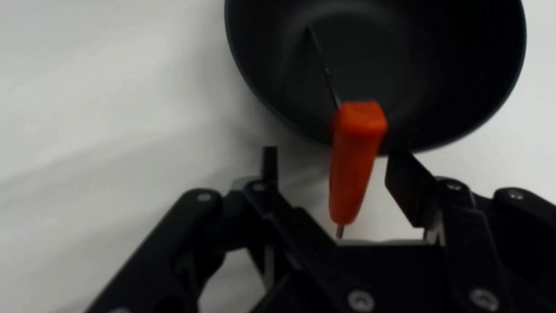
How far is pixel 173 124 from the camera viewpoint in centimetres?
25.7

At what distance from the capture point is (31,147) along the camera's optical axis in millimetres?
241

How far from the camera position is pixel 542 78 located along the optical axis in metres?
0.310

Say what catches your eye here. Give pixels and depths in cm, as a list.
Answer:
- black bowl [466, 62]: 23.5 cm

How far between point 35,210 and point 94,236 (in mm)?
45

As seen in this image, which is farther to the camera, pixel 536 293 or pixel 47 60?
pixel 47 60

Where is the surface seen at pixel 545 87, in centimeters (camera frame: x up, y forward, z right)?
(6.5, 30.7, 25.2)

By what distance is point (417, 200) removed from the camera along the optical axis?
0.432 feet

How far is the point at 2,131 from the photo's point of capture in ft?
0.795

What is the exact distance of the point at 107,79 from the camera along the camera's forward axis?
0.880ft

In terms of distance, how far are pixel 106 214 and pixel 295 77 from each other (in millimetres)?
169

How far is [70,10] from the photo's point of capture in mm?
295

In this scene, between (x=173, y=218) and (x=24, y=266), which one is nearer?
(x=173, y=218)

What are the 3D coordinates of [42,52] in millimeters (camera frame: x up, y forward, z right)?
(85, 273, -194)

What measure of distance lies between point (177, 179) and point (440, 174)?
205 mm

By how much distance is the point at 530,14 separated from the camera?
344 millimetres

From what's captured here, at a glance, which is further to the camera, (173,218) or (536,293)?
(173,218)

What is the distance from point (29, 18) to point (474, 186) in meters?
0.399
